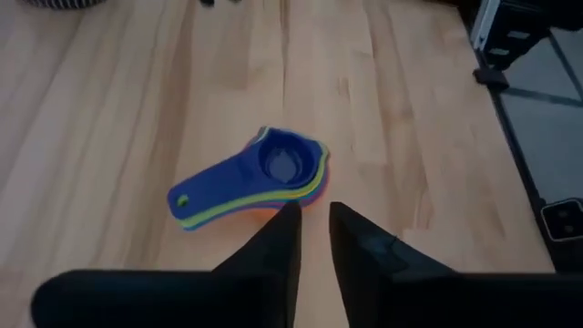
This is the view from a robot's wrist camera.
Identify whichever of the surface at 144,25 and the surface at 178,209 lies farther from the camera. Format: JSON
Answer: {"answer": "surface at 144,25"}
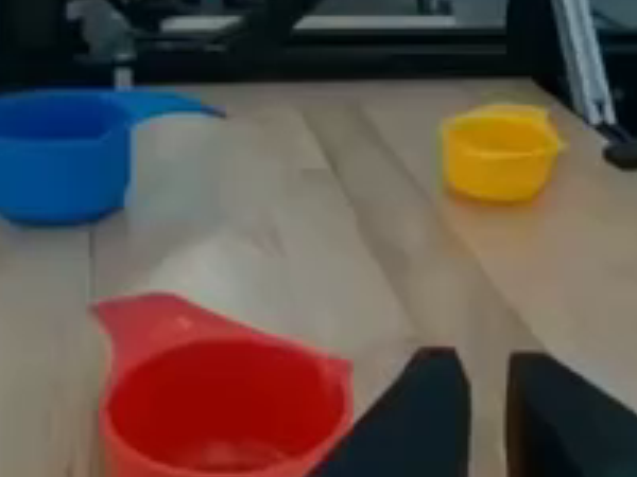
Identify whichever of the surface at 186,109 and the surface at 530,265 lies farther from the camera. Format: JSON
Answer: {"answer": "surface at 186,109"}
